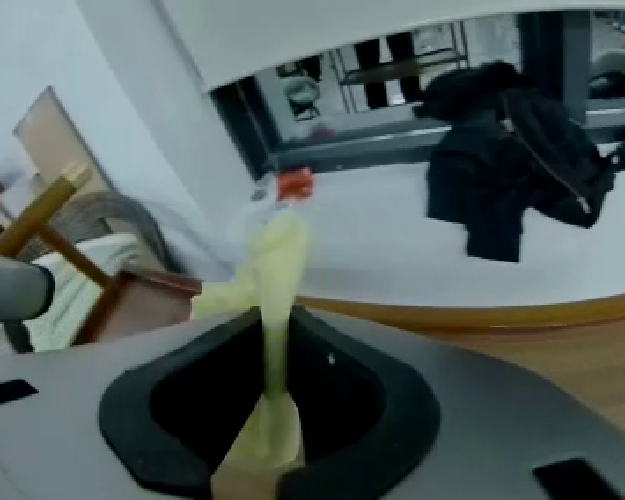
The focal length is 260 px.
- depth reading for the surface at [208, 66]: 52.7 centimetres
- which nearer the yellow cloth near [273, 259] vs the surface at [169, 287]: the yellow cloth near [273, 259]
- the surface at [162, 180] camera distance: 60.1 centimetres
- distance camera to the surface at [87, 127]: 53.1 centimetres
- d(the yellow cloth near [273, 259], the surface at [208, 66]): 65.7 centimetres
